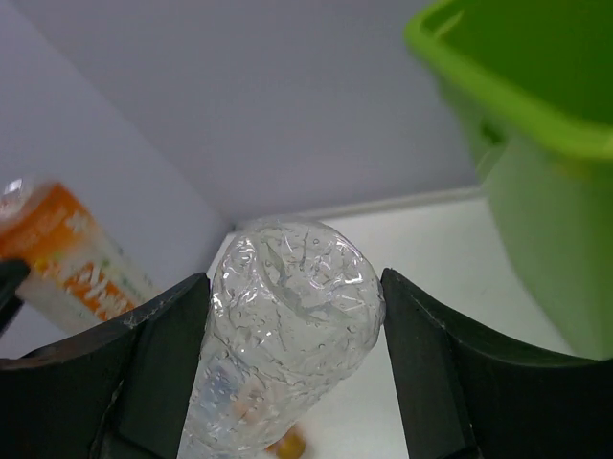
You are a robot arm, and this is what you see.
In terms of distance from the camera, does the surface at [198, 149] exceed the surface at [225, 70]? True or false?
True
Out of the surface at [136, 169] and the surface at [526, 245], which one is the farther away?
The surface at [136, 169]
depth of the surface at [155, 112]
80.6 cm
I need to know if the surface at [421, 427] is closer than 7 cm to the camera. True or false?
False
How much distance separates the camera from the surface at [198, 97]?
73.7 cm
Distance between the surface at [225, 70] and the surface at [421, 427] please
68.8 cm
How far is the surface at [198, 149] from the surface at [136, 169]?
14.6 cm
